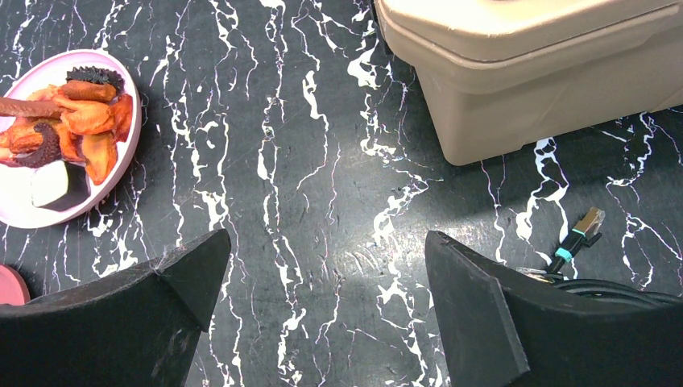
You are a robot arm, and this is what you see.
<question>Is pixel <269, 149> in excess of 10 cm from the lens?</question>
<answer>yes</answer>
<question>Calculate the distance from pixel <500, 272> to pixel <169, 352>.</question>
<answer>roughly 9.5 cm</answer>
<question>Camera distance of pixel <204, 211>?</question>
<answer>roughly 32.7 cm</answer>
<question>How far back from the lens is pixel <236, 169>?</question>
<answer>roughly 33.1 cm</answer>
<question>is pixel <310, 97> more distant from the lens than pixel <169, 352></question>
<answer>yes</answer>
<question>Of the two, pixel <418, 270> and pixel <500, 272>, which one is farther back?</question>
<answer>pixel <418, 270></answer>
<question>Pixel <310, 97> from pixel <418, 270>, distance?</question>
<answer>roughly 18.7 cm</answer>
